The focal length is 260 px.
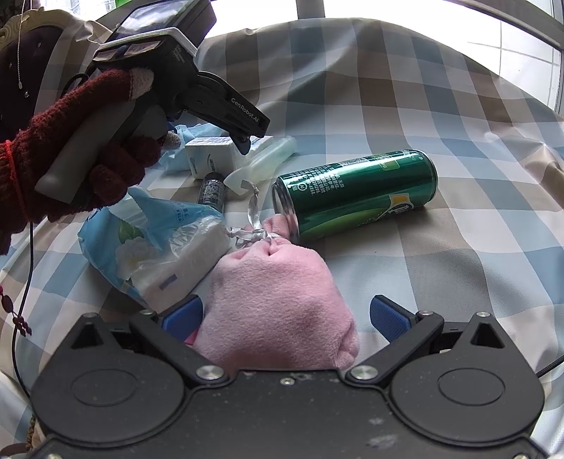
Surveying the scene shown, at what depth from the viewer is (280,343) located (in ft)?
0.349

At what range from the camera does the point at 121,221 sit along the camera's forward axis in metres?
0.162

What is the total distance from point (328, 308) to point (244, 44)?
1.604 ft

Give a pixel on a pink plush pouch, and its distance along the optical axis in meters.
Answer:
[279,300], 0.114 meters

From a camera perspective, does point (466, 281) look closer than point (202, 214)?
Yes

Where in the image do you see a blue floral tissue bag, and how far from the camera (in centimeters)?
[152,247], 16.6 centimeters

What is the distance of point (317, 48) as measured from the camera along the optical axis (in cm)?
38.9

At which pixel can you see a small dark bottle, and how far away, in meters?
[212,189], 0.254 meters

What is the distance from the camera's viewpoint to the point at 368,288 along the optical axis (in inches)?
6.71

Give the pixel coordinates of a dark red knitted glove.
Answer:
[59,128]

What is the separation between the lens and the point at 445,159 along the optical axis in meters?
0.296

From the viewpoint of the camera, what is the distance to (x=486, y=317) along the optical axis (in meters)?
0.078

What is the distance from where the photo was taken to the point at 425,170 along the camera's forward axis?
0.200m

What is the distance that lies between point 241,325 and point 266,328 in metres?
0.012

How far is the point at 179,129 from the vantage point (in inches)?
13.66

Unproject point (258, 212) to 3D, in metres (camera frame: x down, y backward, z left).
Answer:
(-0.021, -0.251, 0.027)

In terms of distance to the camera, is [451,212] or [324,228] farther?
[451,212]

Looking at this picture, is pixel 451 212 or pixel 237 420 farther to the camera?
pixel 451 212

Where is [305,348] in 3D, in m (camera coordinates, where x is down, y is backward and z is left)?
(0.050, -0.107, -0.008)

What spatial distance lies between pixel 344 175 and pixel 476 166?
0.232 m

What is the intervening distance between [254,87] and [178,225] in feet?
1.138
